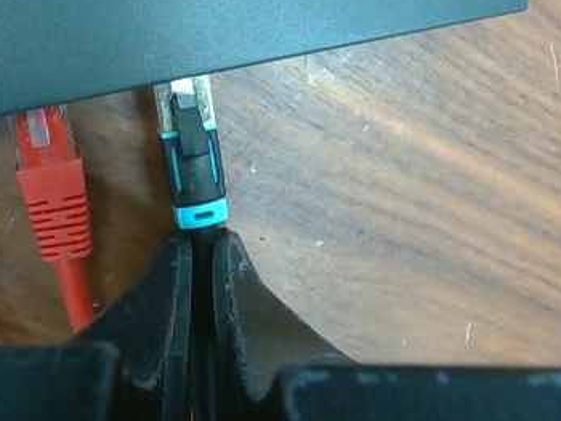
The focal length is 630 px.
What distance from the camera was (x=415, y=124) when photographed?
0.525 ft

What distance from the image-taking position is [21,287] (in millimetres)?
142

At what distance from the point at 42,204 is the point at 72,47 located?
36 mm

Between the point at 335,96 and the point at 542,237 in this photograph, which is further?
the point at 542,237

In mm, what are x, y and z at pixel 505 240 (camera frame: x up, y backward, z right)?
(-8, -180, 61)

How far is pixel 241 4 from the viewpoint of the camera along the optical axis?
0.368ft

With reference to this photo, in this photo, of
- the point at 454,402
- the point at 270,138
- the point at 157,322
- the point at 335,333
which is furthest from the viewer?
the point at 335,333

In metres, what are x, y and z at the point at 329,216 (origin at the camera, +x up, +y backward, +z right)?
(-0.001, -0.161, 0.012)

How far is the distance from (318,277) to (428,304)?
3.4 cm

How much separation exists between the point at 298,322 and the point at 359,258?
0.244 feet

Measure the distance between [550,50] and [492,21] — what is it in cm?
1.9

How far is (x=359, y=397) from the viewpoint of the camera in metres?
0.034

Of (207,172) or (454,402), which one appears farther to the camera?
(207,172)

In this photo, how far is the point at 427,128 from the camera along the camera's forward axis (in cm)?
16.2

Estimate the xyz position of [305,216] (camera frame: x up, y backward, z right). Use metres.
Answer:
(-0.001, -0.159, 0.006)

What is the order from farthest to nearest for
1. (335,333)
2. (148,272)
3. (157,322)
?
(335,333) → (148,272) → (157,322)

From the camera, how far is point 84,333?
85 millimetres

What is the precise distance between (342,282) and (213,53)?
0.254 feet

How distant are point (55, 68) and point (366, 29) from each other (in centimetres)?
5.9

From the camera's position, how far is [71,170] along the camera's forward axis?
0.405ft

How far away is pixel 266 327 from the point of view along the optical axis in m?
0.092

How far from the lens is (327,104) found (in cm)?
15.1
